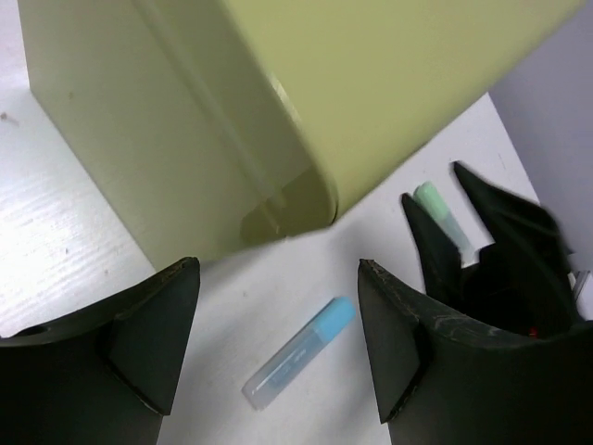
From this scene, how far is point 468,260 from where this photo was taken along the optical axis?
458 millimetres

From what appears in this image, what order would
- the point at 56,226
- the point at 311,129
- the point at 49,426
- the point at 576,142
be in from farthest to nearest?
the point at 576,142 > the point at 56,226 > the point at 311,129 > the point at 49,426

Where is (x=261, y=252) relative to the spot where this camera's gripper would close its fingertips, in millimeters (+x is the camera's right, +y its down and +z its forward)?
(-18, 6, 159)

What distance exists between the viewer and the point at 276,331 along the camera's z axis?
11.92 inches

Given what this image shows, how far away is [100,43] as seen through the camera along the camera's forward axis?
0.425 ft

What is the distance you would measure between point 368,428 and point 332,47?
342 millimetres

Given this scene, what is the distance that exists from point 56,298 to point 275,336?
0.161 m

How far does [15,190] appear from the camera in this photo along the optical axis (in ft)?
0.735

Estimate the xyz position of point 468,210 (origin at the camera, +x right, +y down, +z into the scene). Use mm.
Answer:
(238, -20, 482)

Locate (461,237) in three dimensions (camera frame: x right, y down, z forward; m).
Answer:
(0.217, 0.015, 0.456)

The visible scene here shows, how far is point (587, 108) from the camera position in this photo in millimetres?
520

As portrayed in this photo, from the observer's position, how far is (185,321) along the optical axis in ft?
0.435

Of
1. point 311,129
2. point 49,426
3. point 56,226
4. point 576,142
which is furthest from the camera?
point 576,142

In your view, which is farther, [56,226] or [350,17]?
[56,226]

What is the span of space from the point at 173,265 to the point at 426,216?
0.211 m

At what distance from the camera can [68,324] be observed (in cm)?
7.9

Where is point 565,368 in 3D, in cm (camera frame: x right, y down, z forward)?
(3.2, 1.6, 4.1)

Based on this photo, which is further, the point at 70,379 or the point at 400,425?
the point at 400,425

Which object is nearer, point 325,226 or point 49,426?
point 49,426

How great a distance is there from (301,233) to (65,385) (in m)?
0.066

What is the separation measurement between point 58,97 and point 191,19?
0.511 feet

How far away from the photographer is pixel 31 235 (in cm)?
22.5

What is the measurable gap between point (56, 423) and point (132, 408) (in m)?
0.027

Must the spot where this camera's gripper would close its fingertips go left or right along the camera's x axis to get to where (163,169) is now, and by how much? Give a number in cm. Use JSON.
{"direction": "left", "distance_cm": 4.7}

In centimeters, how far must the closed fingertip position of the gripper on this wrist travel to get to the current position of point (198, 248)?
4.6

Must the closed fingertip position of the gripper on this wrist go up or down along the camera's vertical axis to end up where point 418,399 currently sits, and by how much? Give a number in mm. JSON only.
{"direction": "down", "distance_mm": 21}

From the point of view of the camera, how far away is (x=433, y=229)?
278 mm
